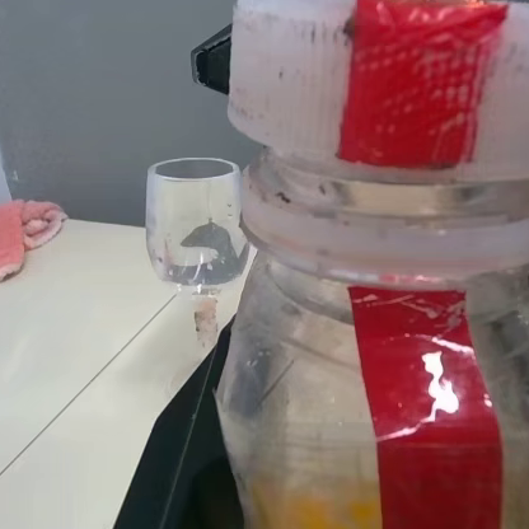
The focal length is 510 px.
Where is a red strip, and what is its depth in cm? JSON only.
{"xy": [420, 52], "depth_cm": 5.9}
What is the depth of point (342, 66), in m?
0.06
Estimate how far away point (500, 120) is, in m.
0.06
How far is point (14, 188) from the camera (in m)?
0.82
